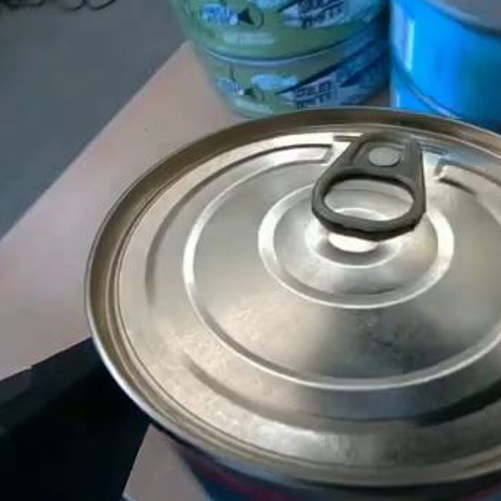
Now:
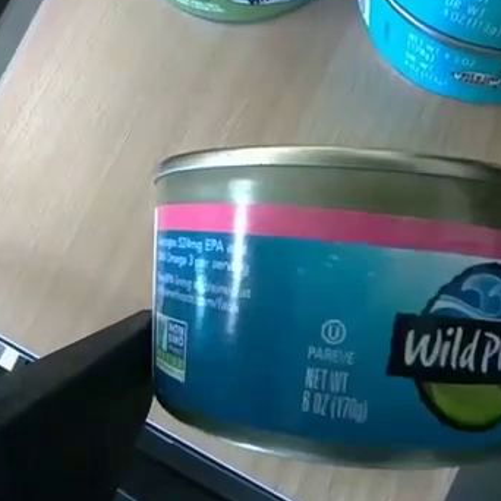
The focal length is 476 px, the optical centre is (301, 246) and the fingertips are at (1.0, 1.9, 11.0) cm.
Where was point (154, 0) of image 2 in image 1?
[215, 107]
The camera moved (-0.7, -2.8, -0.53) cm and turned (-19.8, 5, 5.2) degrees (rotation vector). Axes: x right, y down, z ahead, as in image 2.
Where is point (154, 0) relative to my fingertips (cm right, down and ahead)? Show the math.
Same point in image 1: (215, 107)
Lens distortion: small
With the camera's turn undone = (215, 107) rotated by (19.8, -5, -5.2) degrees = (127, -94)
Parallax in y = -94 - 0 = -94 px
Pixels from centre = -94 - 246 = -340 px
Depth = (focal length * move down - pixels from centre * move ahead) / parallax = (476 * (-2.8) - (-340) * (-0.53)) / (-94) = (-1332.8 - 180.2) / (-94) = -1513 / (-94) = 16.1 cm
Right of the camera = (x - centre x) * depth / focal length = (154 - 301) * 16.1 / 476 = -5.0 cm
Down from the camera = (y - centre y) * depth / focal length = (0 - 246) * 16.1 / 476 = -8.3 cm
From the fingertips = (right, down, depth) - fingertips = (-5.0, -8.3, 16.1) - (1.0, 1.9, 11.0) = (-6.0, -10.2, 5.1) cm
Is that point where the fingertips would close? no
